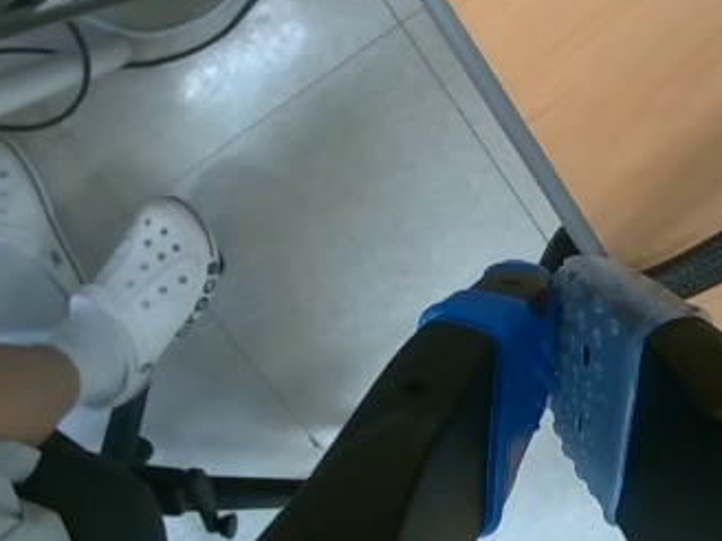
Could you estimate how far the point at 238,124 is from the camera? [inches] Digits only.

41.1

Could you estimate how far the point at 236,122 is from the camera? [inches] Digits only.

41.1

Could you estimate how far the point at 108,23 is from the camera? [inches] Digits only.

38.7

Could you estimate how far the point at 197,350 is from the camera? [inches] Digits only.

46.6

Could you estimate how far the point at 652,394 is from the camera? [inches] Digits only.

3.8

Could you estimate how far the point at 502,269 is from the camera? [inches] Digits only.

5.0

